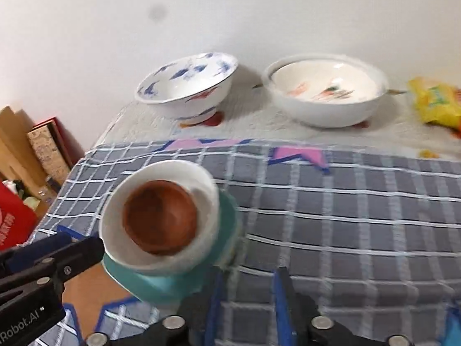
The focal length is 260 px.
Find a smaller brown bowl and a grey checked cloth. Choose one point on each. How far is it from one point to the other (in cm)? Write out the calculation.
Smaller brown bowl: at (158, 217), depth: about 24.5 cm
Grey checked cloth: at (388, 240), depth: about 24.7 cm
Difference across the image: about 24.4 cm
Depth difference = 24.7 - 24.5 = 0.2 cm
Distance = sqrt(difference across the image^2 + depth difference^2) = sqrt(24.4^2 + 0.2^2) = 24.4 cm
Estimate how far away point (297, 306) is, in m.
0.084
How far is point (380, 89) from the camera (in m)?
0.323
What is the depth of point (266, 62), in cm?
44.0
